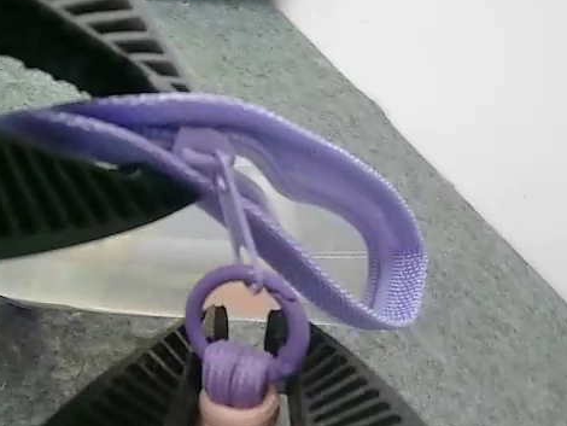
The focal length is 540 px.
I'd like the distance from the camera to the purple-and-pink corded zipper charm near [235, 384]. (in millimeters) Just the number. 104
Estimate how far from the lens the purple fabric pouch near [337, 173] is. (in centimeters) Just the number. 12.9
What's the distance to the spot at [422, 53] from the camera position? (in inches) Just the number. 19.6
